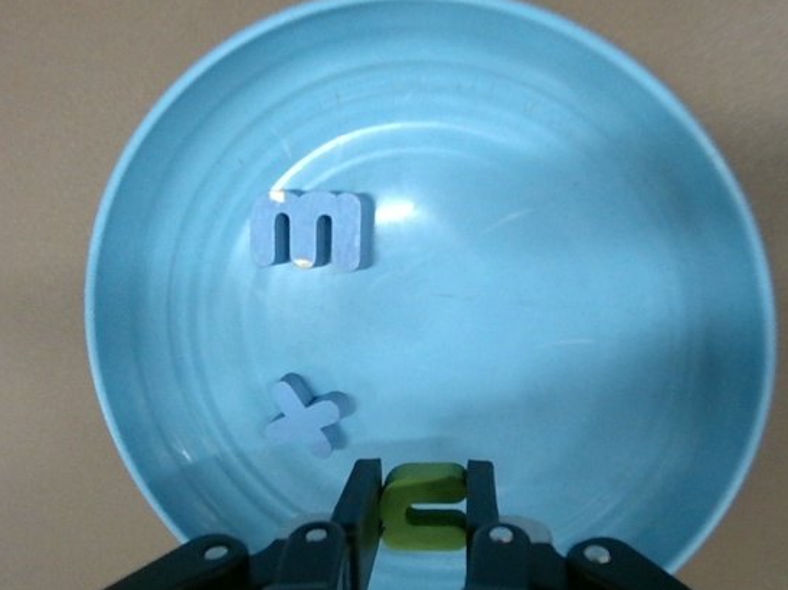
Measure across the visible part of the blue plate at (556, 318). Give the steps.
Physical span: about 18.9 cm
Edges: (91, 254), (770, 289)
Span in pixels = sqrt((770 - 91)^2 + (289 - 254)^2) = 680 px
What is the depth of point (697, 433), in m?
0.164
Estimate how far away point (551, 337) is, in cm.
17.5
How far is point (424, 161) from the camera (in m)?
0.168
